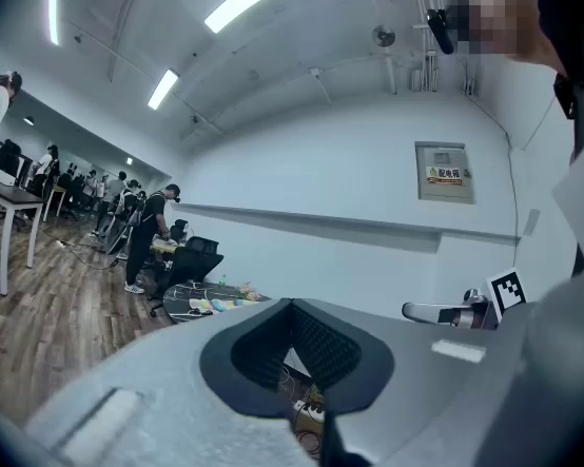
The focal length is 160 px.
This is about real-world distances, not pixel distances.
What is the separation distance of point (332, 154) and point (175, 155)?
4126 mm

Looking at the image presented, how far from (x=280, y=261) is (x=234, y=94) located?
2777mm

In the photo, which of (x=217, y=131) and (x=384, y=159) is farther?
(x=217, y=131)

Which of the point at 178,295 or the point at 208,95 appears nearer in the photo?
the point at 178,295

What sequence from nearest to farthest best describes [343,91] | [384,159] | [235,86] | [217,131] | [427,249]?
[427,249] < [384,159] < [343,91] < [235,86] < [217,131]

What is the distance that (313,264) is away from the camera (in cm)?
142.2

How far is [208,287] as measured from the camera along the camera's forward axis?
1.010 metres

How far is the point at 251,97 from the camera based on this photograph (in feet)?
6.099

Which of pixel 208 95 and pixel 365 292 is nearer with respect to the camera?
pixel 365 292

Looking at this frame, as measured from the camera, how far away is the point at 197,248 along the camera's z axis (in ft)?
4.673

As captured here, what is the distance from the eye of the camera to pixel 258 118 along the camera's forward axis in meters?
2.343

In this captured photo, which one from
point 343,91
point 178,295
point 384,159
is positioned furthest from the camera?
point 343,91

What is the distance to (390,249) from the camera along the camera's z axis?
1.140 m

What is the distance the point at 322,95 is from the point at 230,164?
68.20 inches

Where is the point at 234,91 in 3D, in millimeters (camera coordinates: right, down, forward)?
(-941, -2335, 1952)

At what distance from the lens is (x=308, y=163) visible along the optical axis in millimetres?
1567

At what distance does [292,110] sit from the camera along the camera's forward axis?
1996 millimetres

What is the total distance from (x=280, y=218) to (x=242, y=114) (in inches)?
83.95

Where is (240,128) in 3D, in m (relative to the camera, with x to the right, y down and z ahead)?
(-0.986, -2.031, 2.614)

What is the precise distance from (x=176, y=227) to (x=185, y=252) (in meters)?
1.997

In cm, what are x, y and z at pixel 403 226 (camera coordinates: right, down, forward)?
(82.5, -4.3, 105.2)

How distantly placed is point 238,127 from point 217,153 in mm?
674

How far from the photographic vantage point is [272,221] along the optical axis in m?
1.792
